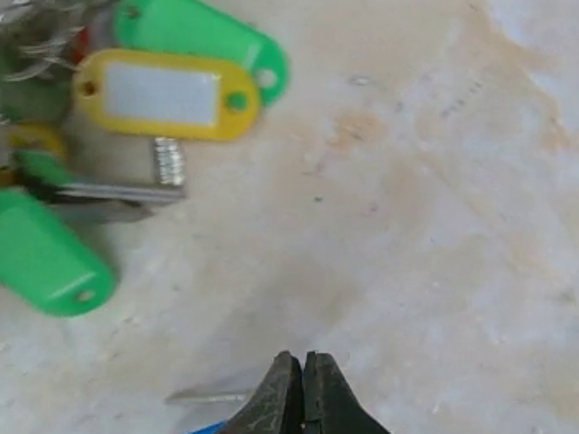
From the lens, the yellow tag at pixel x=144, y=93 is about 7 inches away.
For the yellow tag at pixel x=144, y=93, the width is 1 inch.
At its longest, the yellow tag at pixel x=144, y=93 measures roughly 2 inches.
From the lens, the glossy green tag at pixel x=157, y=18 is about 7 inches away.
